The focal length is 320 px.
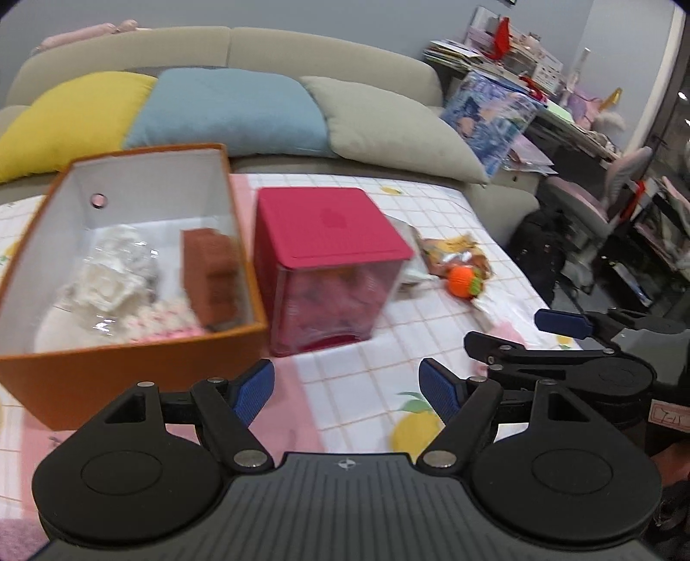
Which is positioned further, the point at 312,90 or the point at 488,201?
the point at 488,201

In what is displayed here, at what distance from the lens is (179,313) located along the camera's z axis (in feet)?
0.850

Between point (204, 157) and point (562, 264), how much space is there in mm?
1130

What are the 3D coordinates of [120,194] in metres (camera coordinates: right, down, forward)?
(-0.298, -0.124, 0.332)

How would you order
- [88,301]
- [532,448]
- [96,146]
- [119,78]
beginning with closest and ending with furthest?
1. [532,448]
2. [88,301]
3. [96,146]
4. [119,78]

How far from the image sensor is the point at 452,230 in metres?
0.573

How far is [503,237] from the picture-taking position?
3.197 ft

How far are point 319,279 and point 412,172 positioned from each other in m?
0.569

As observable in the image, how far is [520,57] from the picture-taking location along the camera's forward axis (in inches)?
46.79

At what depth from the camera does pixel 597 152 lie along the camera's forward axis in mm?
1232

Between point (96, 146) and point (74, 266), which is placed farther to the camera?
point (96, 146)

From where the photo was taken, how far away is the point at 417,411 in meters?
0.295

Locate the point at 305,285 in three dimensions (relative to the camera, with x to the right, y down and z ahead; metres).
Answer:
(-0.033, -0.003, 0.252)

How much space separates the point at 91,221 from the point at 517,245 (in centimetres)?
107.4

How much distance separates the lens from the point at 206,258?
0.225 metres

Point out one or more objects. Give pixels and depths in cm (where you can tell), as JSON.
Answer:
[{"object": "orange box", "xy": [130, 367], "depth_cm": 15.8}, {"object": "crinkled clear bag", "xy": [114, 272]}, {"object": "brown spongy block", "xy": [211, 276], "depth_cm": 22.7}]

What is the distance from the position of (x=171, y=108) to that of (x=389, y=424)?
0.635m

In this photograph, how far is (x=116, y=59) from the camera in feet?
2.327
